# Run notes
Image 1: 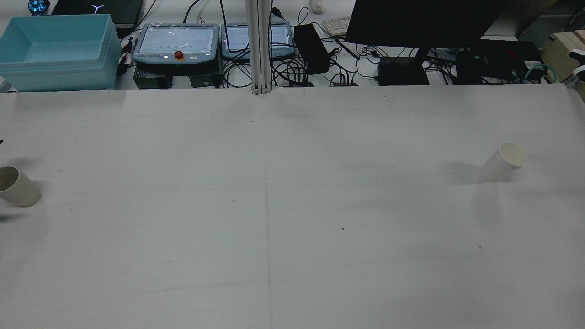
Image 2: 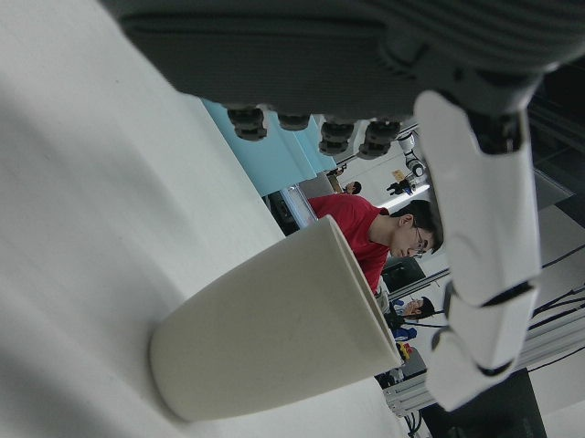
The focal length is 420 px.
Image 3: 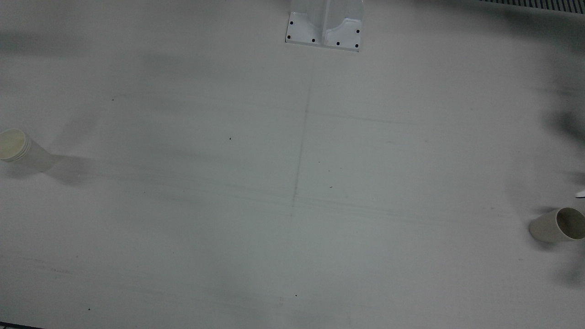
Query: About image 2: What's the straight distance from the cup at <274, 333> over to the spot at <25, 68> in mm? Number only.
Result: 185
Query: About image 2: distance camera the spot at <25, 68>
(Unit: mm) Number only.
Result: 216
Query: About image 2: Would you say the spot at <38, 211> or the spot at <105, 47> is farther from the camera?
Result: spot at <105, 47>
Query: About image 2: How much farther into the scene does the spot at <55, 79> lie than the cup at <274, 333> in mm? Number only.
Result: 66
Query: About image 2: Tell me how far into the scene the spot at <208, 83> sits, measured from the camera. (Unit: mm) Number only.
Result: 89
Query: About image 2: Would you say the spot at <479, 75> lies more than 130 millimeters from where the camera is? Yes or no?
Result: No.
